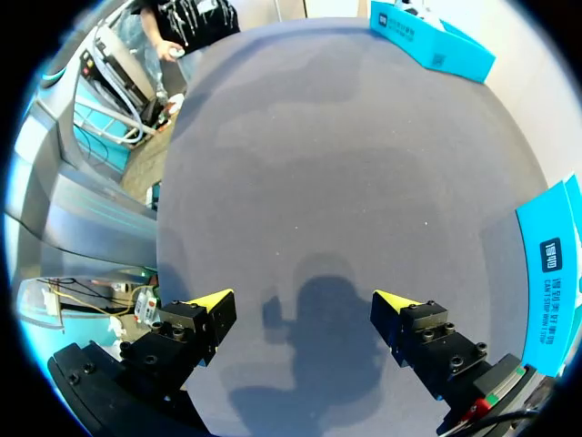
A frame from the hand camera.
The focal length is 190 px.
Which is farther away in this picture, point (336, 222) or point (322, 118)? Point (322, 118).
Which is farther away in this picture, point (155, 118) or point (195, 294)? Point (155, 118).
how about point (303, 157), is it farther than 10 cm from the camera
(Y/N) Y.
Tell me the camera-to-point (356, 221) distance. 22.3 cm.
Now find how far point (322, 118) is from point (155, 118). 229.2 cm.
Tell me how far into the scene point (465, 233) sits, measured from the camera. 19.9 cm.
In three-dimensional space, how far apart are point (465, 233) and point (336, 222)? 19.2 cm.
